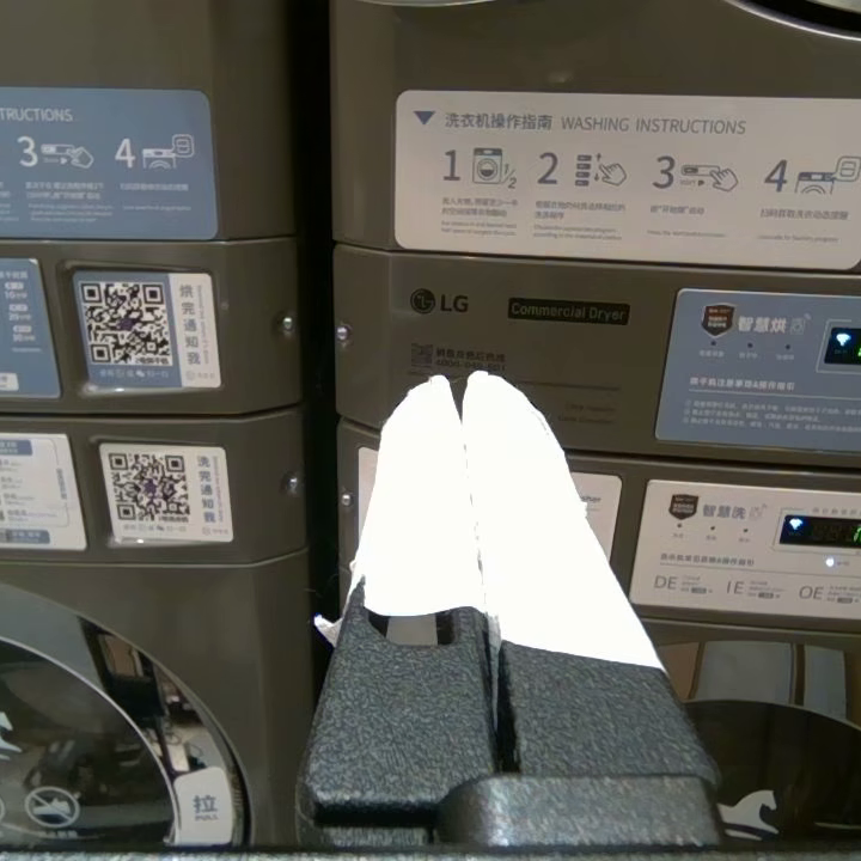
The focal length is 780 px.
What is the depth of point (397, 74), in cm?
46.9
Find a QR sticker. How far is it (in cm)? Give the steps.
Location: (166, 480)
Endpoints: (108, 493), (227, 493)
Apparent span = 227 - 108 = 119 px
Actual span ≈ 9.6 cm
Depth = focal length × actual span / apparent span = 780 × 9.6 / 119 = 62.9 cm
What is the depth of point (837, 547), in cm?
54.3
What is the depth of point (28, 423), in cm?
59.6
